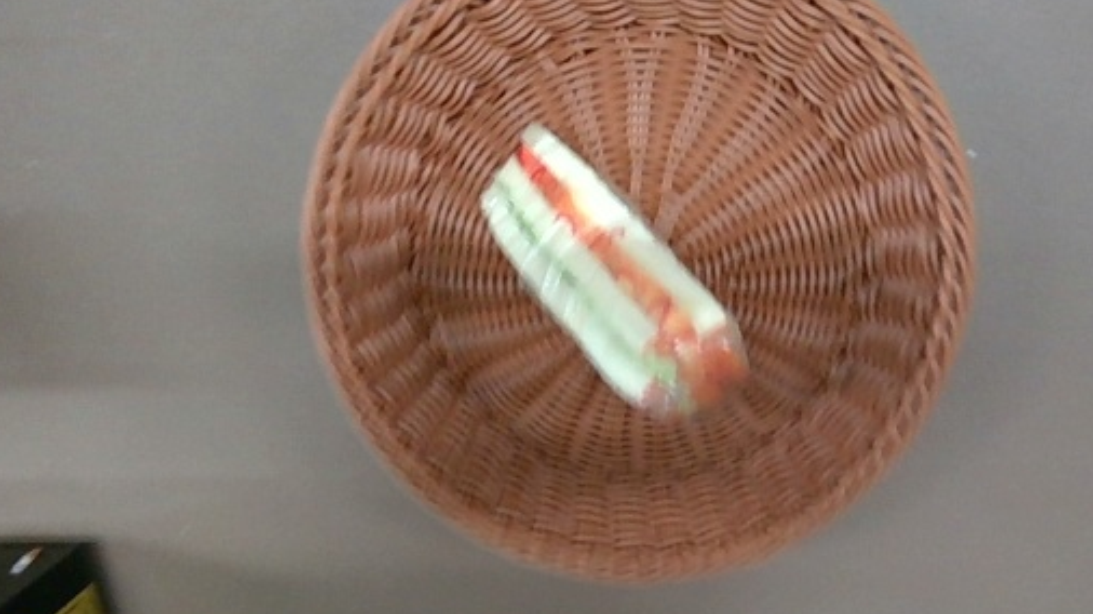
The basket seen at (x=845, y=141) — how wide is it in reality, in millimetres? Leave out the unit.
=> 291
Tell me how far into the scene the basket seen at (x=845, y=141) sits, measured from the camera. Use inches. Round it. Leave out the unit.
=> 15
